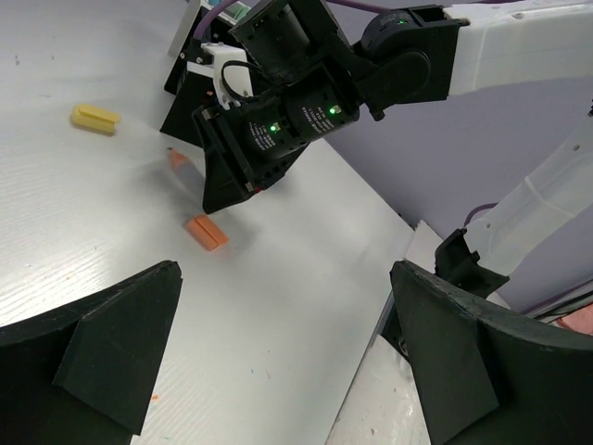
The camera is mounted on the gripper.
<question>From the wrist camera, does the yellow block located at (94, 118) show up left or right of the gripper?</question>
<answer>left</answer>
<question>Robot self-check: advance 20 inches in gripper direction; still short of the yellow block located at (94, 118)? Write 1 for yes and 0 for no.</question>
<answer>0</answer>
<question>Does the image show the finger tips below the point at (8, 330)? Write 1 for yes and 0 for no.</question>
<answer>0</answer>
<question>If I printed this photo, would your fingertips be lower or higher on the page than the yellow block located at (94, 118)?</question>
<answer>lower</answer>
